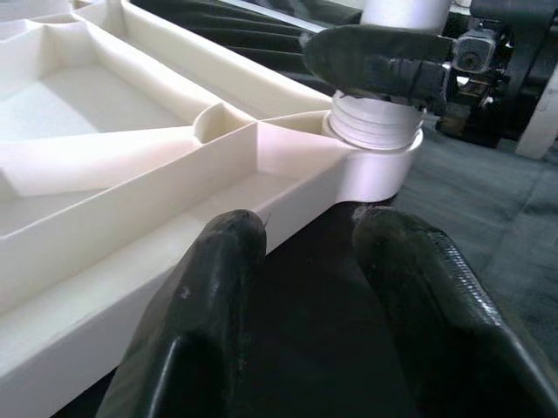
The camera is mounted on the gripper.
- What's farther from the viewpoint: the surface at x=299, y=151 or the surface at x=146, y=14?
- The surface at x=146, y=14.
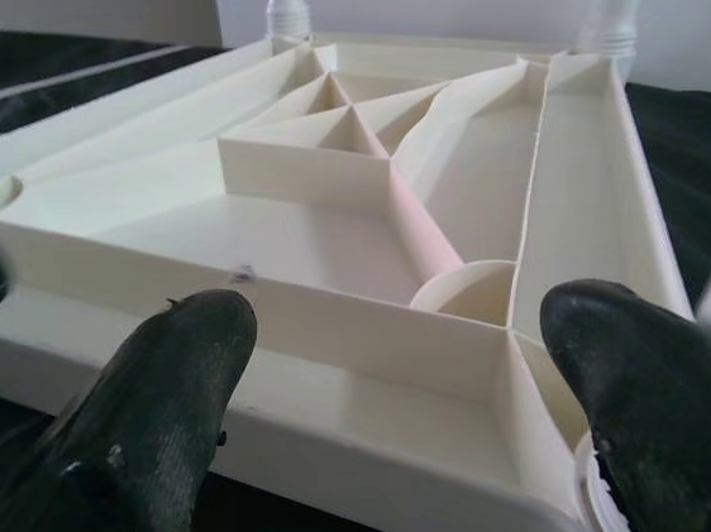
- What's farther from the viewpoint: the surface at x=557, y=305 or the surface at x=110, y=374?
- The surface at x=557, y=305.
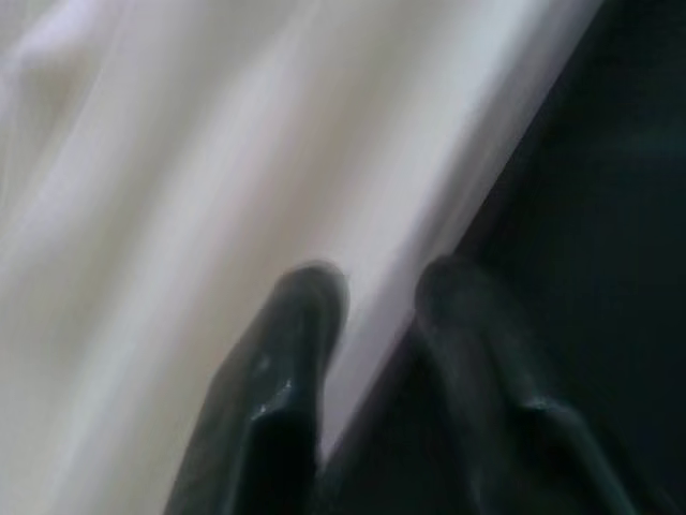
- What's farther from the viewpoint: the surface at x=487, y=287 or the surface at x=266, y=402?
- The surface at x=487, y=287.
